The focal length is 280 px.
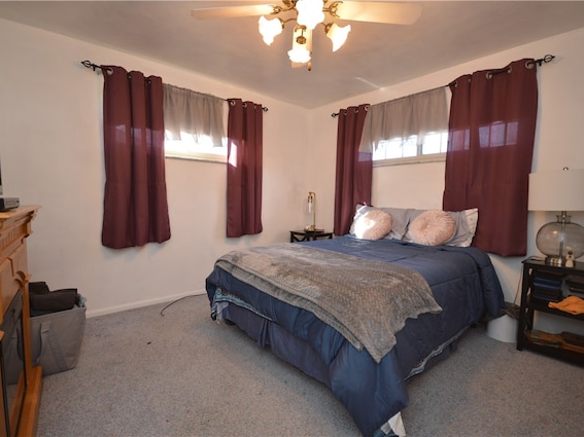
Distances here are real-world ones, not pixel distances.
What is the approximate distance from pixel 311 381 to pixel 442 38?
2.80 m

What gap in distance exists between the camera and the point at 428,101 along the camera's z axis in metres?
3.02

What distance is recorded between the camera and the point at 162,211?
2814 millimetres

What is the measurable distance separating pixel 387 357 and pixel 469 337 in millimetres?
1513

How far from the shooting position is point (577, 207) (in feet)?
6.37

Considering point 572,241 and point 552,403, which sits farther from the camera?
point 572,241

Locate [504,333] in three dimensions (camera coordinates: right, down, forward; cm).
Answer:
(168, 91, 231)

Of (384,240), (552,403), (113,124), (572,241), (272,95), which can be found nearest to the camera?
(552,403)

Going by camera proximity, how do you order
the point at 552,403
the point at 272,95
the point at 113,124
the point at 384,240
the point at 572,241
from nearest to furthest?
the point at 552,403
the point at 572,241
the point at 113,124
the point at 384,240
the point at 272,95

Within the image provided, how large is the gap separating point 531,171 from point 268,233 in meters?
2.82

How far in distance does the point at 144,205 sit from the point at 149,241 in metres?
0.38

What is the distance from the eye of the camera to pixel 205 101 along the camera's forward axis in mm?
3122

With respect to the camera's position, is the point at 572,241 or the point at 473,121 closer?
the point at 572,241

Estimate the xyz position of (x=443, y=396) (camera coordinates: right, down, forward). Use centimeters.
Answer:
(85, 101, 163)

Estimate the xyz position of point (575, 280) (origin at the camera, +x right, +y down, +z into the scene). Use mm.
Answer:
(1996, 437, 2079)

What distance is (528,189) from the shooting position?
2301 millimetres

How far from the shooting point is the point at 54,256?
2342 millimetres

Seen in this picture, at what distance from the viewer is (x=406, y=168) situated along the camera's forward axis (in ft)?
10.7

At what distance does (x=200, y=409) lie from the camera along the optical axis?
1471 millimetres

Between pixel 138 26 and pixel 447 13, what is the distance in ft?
7.59

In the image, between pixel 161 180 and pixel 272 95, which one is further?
pixel 272 95

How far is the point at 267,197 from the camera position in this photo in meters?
3.86

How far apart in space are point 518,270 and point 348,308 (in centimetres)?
207
